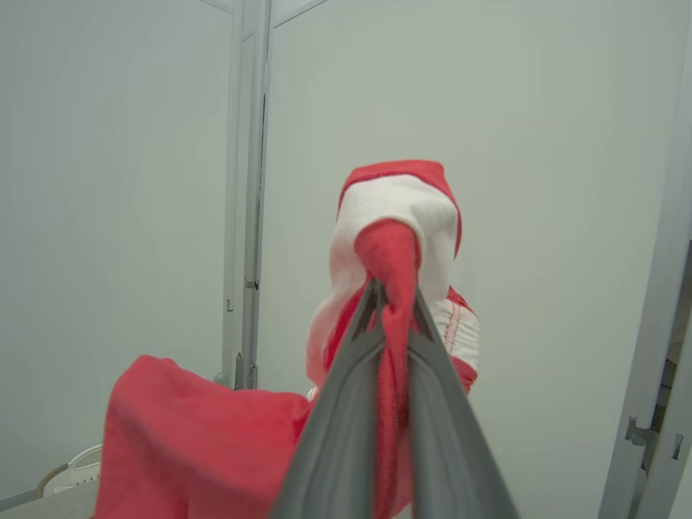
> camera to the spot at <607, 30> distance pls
Roughly 44.3 cm.
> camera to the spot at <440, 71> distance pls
Roughly 61.9 cm.
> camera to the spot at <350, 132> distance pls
Roughly 77.1 cm.
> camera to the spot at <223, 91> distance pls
Roughly 94.0 cm.
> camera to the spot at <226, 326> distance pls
Roughly 105.3 cm.
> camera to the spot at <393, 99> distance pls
Roughly 69.1 cm.
